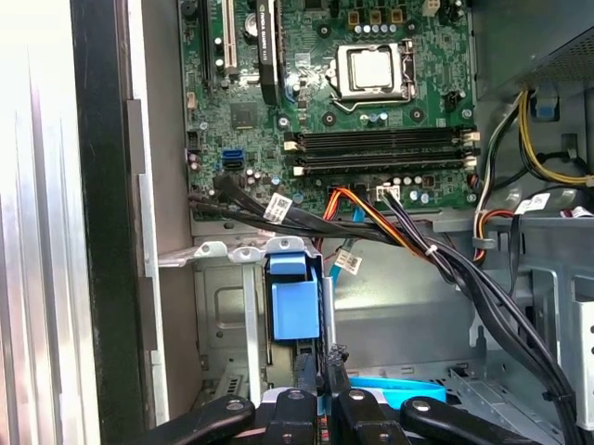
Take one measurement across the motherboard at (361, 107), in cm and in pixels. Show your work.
Real span ≈ 24.4 cm
Edges: (186, 107), (472, 107)
Span in pixels = 472 - 186 = 286 px
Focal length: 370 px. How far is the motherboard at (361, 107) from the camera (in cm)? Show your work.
Depth = focal length · real span / span in pixels = 370 · 24.4 / 286 = 31.6 cm
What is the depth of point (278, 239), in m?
0.170
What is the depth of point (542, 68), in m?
0.257
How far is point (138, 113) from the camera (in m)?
0.156
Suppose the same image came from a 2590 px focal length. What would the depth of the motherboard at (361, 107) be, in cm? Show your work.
Depth = focal length · real span / span in pixels = 2590 · 24.4 / 286 = 221.0 cm
